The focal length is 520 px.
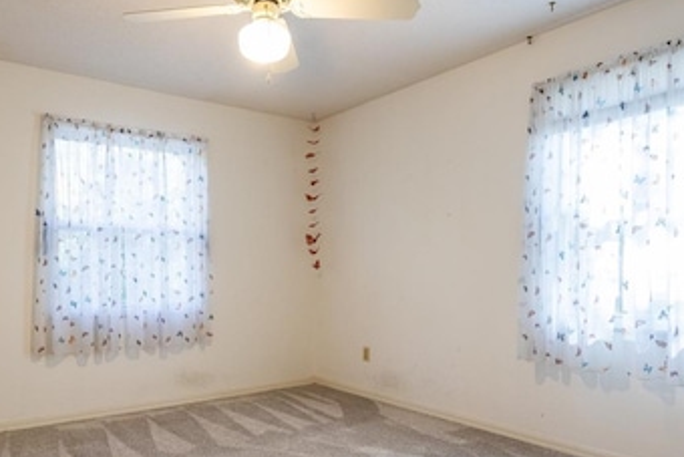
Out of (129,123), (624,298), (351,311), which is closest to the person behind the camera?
(624,298)

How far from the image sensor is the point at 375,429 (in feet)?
10.6

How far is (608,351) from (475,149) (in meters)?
1.42

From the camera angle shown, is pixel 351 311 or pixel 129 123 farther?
pixel 351 311

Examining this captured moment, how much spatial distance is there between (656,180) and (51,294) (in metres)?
3.35

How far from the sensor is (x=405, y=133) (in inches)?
159

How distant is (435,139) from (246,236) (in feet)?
5.21

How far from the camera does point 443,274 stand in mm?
3689

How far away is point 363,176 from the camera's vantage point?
4.31 metres

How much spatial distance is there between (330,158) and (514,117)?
1619 mm

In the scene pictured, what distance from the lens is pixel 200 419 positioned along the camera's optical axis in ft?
10.7

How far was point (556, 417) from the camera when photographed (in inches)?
120

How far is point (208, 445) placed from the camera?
2.76 metres

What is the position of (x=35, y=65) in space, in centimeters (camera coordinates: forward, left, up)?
(316, 198, 105)

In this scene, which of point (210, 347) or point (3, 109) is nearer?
point (3, 109)

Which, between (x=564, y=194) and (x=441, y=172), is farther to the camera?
(x=441, y=172)

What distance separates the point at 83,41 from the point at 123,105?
692mm

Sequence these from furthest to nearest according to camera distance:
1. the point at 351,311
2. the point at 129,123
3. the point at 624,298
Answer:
1. the point at 351,311
2. the point at 129,123
3. the point at 624,298

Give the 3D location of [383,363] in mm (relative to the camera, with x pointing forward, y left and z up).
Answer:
(4014, -284, -1044)

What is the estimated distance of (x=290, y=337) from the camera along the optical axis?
14.5ft

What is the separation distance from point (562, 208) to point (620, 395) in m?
1.00

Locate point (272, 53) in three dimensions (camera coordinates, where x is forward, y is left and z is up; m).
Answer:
(2.06, 0.29, 0.66)

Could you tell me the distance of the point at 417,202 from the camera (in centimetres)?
390
